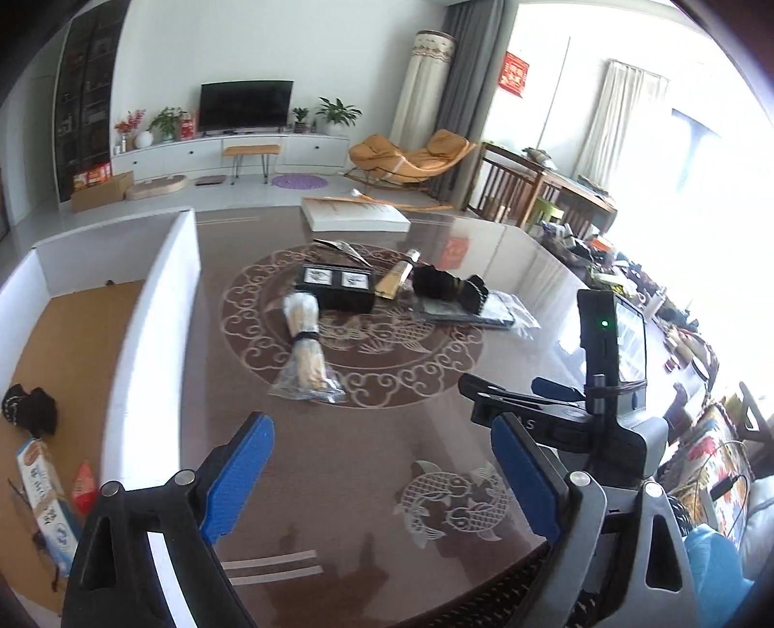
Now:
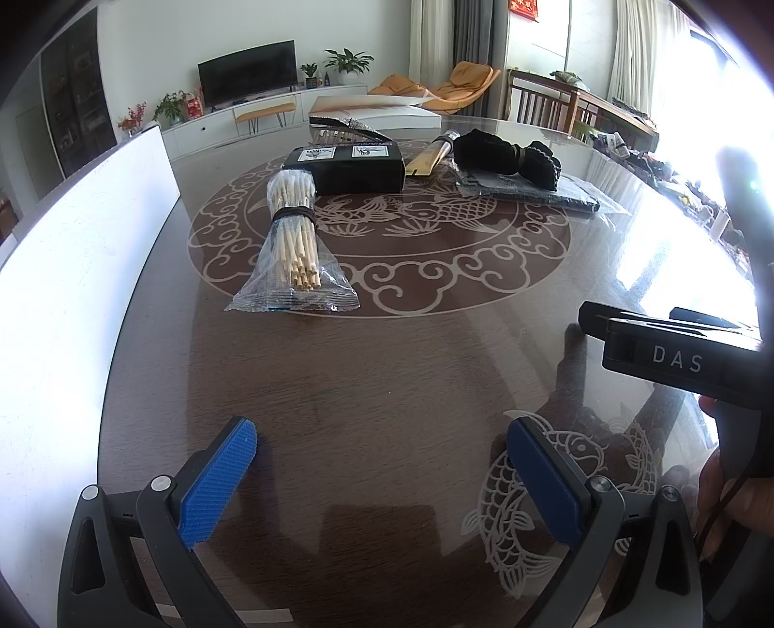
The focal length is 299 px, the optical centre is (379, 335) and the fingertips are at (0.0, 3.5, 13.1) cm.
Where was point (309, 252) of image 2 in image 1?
[321, 369]
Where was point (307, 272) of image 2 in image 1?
[320, 380]
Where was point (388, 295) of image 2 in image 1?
[360, 394]
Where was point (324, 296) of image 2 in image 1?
[327, 394]
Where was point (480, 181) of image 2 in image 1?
[425, 308]
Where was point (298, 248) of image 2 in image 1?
[315, 365]
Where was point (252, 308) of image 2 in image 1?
[286, 396]
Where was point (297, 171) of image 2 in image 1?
[307, 296]
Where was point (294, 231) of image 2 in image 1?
[311, 352]
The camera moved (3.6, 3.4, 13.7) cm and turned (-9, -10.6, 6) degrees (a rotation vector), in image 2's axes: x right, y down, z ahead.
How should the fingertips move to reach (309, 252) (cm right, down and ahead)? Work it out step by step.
Match in image 1: (321, 369)
Lens distortion: small
Corrected for the turn = (321, 369) rotated by (9, 10.6, -6) degrees = (379, 325)
Disparity in y = 325 - 252 = 73 px
Pixels from centre = 325 - 335 = -10 px
Depth = (focal length · move down - pixels from centre · move ahead) / disparity = (299 · 3.4 - (-10) · 13.7) / 73 = (1016.6 - (-137)) / 73 = 1153.6 / 73 = 15.8 cm
Right of the camera ≈ -3.9 cm
Down from the camera ≈ -4.6 cm
Offset = (right, down, depth) - fingertips = (-3.9, -4.6, 15.8) - (0.0, 3.5, 13.1) = (-3.9, -8.1, 2.7) cm
Would the fingertips close on that exact spot? no
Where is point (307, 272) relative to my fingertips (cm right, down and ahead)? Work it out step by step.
Match in image 1: (320, 380)
Lens distortion: small
Corrected for the turn = (320, 380) rotated by (9, 10.6, -6) degrees = (379, 335)
Disparity in x = 379 - 307 = 72 px
Pixels from centre = 379 - 379 = 0 px
Depth = (focal length · move right - pixels from centre · move ahead) / disparity = (299 · 3.6 - 0 · 13.7) / 72 = (1076.4 - 0) / 72 = 1076.4 / 72 = 15.0 cm
Right of the camera ≈ -3.7 cm
Down from the camera ≈ -3.3 cm
Offset = (right, down, depth) - fingertips = (-3.7, -3.3, 15.0) - (0.0, 3.5, 13.1) = (-3.7, -6.8, 1.9) cm
Would the fingertips close on that exact spot? no
